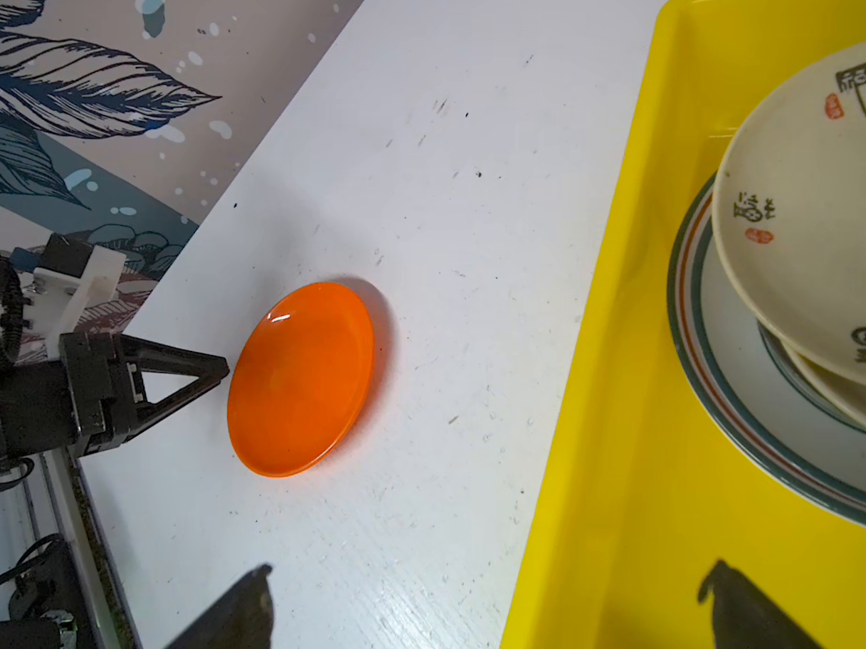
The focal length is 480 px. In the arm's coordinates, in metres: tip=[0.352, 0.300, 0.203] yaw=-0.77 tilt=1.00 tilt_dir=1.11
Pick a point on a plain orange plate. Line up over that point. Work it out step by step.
Plain orange plate: at (300, 381)
Where the gripper would land: (645, 583)
Offset right in the image ≈ -0.264 m
Offset up in the image ≈ 0.141 m
Image right, in the arm's axes = (cos(yaw), sin(yaw)) = (cos(-0.77), sin(-0.77)) = (0.718, -0.696)
Image up, in the arm's axes = (-sin(yaw), cos(yaw)) = (0.696, 0.718)
Move = offset right × image right + offset up × image up = -0.264 × (0.718, -0.696) + 0.141 × (0.696, 0.718) = (-0.091, 0.285) m
Goal = tip + move = (0.352, 0.300) + (-0.091, 0.285) = (0.261, 0.585) m
Distance to move = √((-0.091)² + 0.285²) = 0.299 m
Lined up to begin with (within 0.02 m)? 0.299 ≥ 0.02, so no
